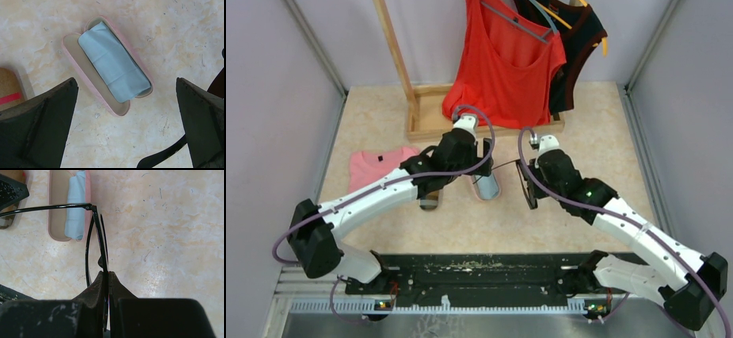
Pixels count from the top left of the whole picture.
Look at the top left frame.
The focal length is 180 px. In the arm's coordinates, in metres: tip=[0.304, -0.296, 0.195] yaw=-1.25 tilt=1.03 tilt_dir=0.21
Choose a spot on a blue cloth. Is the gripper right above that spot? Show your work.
Blue cloth: at (112, 64)
Going straight down, the gripper lands at: (110, 84)
Gap right in the picture ≈ 0.002 m
Gap up in the picture ≈ 0.036 m
Picture right, in the arm's axes = (cos(yaw), sin(yaw)) = (cos(-1.25), sin(-1.25)) = (0.315, -0.949)
Picture up, in the arm's axes = (-sin(yaw), cos(yaw)) = (0.949, 0.315)
Move = gap right × picture right + gap up × picture up = 0.002 × (0.315, -0.949) + 0.036 × (0.949, 0.315) = (0.035, 0.009) m
Target = tip + move = (0.304, -0.296) + (0.035, 0.009) = (0.339, -0.287) m
Distance to move = √(0.035² + 0.009²) = 0.036 m
Lined up (within 0.02 m)? 0.036 ≥ 0.02, so no
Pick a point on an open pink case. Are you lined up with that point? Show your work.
Open pink case: at (74, 56)
Going straight down, the gripper lands at: (110, 84)
Gap right in the picture ≈ -0.060 m
Gap up in the picture ≈ 0.042 m
Picture right, in the arm's axes = (cos(yaw), sin(yaw)) = (cos(-1.25), sin(-1.25)) = (0.315, -0.949)
Picture up, in the arm's axes = (-sin(yaw), cos(yaw)) = (0.949, 0.315)
Move = gap right × picture right + gap up × picture up = -0.060 × (0.315, -0.949) + 0.042 × (0.949, 0.315) = (0.021, 0.070) m
Target = tip + move = (0.304, -0.296) + (0.021, 0.070) = (0.325, -0.226) m
Distance to move = √(0.021² + 0.070²) = 0.073 m
Lined up (within 0.02 m)? 0.073 ≥ 0.02, so no
